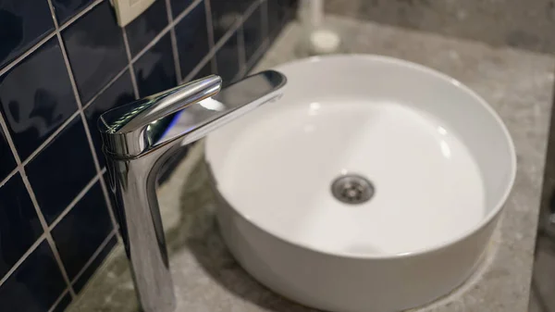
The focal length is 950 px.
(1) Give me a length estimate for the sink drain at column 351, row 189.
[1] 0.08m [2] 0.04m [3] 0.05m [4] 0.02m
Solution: 3
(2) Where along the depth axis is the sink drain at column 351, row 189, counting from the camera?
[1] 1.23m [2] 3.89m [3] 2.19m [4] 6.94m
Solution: 1
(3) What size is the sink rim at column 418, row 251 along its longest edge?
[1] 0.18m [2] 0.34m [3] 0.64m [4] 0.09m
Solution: 2
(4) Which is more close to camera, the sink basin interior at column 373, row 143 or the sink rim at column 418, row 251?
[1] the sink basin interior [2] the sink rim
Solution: 2
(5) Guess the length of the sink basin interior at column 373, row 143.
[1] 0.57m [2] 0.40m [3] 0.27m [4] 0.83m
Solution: 2
